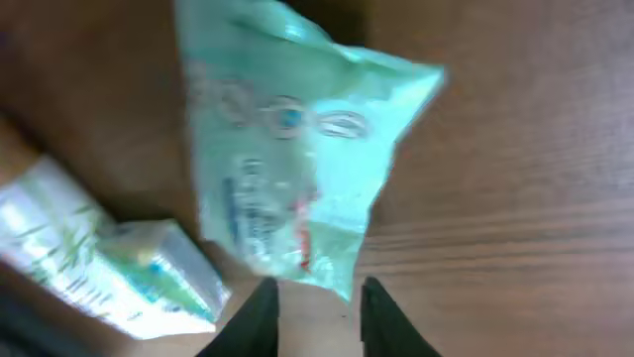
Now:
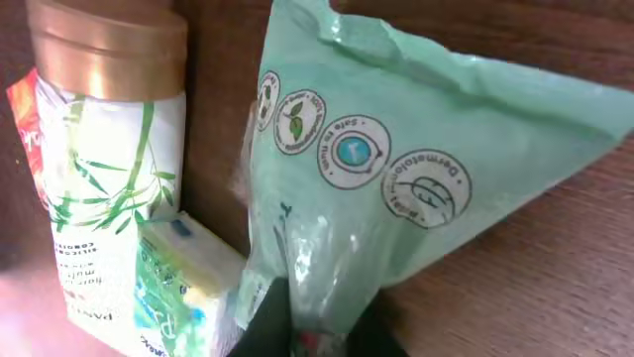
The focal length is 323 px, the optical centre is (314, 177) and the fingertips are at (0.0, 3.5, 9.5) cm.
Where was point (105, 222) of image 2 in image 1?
[74, 261]
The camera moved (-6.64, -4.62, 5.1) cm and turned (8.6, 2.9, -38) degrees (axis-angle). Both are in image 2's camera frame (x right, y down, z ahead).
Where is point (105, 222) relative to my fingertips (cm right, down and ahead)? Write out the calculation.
Same point in image 1: (74, 261)
Lens distortion: small
Without the rotation = (74, 261) rotated by (-8.6, -2.9, 38) degrees = (29, 132)
Disparity in y = 132 − 222 = -90 px
Pixels from centre = 132 − 177 = -45 px
Depth = (focal length × move down − pixels from centre × move ahead) / disparity = (323 × (-4.62) − (-45) × 5.1) / (-90) = (-1492.26 − (-229.5)) / (-90) = -1262.76 / (-90) = 14.0 cm
Right of the camera = (x − centre x) × depth / focal length = (105 − 314) × 14.0 / 323 = -9.1 cm
Down from the camera = (y − centre y) × depth / focal length = (222 − 177) × 14.0 / 323 = 2.0 cm
From the fingertips = (right, down, depth) − fingertips = (-9.1, 2.0, 14.0) − (0.0, 3.5, 9.5) = (-9.1, -1.5, 4.5) cm
Would closing now pinch that exact spot? no
